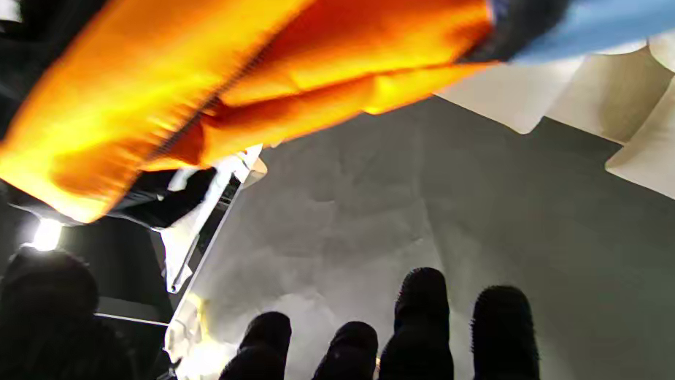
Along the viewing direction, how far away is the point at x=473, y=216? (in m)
About 0.660 m.
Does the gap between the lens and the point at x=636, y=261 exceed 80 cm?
No.
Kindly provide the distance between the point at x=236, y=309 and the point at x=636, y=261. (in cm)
My estimate is 85.3 cm.
